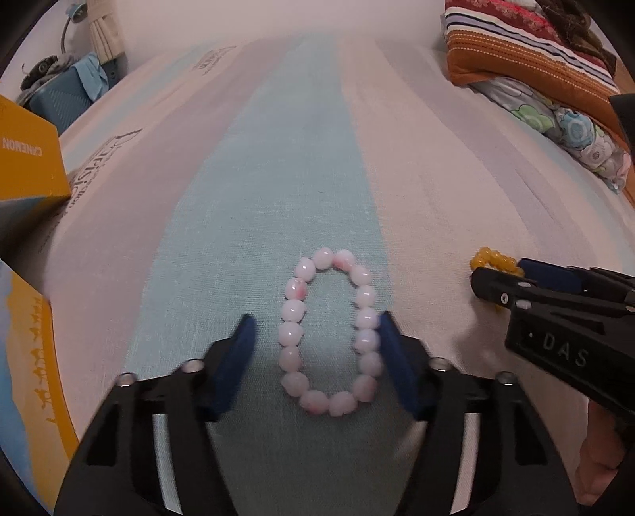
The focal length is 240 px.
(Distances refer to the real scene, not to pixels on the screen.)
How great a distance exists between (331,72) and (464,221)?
1.404 ft

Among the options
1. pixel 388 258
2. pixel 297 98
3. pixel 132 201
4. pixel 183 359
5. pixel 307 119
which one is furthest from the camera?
pixel 297 98

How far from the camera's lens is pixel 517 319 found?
66 mm

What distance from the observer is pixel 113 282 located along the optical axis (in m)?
0.123

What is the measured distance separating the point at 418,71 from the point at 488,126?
31.2 centimetres

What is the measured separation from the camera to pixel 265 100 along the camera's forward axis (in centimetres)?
28.9

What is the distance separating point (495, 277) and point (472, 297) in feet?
0.070

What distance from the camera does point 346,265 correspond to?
0.411 feet

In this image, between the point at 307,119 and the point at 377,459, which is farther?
the point at 307,119

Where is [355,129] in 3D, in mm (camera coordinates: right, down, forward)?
(42, -139, 232)

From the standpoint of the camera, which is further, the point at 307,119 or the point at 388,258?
the point at 307,119

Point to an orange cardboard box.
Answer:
(28,159)

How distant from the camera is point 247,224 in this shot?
5.91 inches

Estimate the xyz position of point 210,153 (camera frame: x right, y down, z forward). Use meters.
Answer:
(-0.102, -0.105, 0.206)

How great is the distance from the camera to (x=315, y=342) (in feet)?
0.356

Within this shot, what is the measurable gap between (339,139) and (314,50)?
555mm

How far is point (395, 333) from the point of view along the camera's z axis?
3.73 inches

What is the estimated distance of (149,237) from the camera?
145 mm
